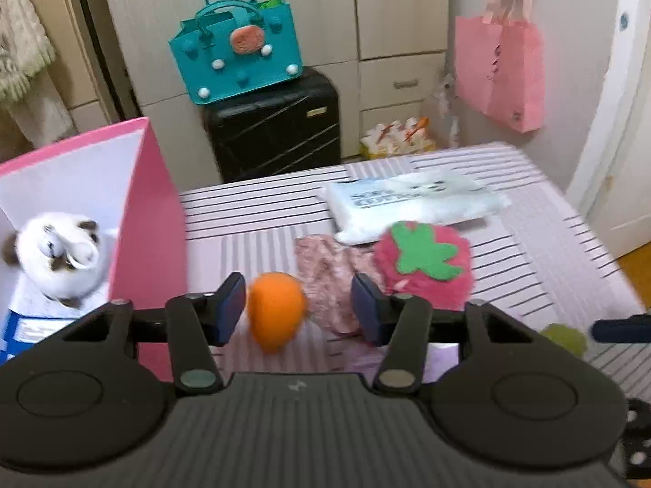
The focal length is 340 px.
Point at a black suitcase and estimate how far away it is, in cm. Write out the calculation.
Location: (273, 121)
Opposite edges: (206, 135), (340, 112)
Apparent size = √((340 - 206)² + (135 - 112)²) = 136 px
Physical size ≈ 35.2 cm
Distance = focal length × physical size / apparent size = 340 × 35.2 / 136 = 88.0 cm
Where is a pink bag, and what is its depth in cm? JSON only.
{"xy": [502, 71], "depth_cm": 70.0}
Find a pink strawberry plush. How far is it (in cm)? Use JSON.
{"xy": [425, 262], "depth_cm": 17.2}
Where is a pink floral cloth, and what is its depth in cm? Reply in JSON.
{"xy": [330, 280], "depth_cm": 20.7}
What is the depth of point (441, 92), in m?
1.069
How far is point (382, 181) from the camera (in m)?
0.297
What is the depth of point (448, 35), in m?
1.004
